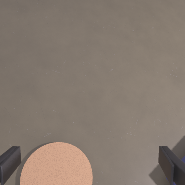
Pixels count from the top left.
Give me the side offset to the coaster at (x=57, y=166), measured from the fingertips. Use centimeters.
5.0 cm to the left.
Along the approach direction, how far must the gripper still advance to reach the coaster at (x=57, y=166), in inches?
4.7 in.
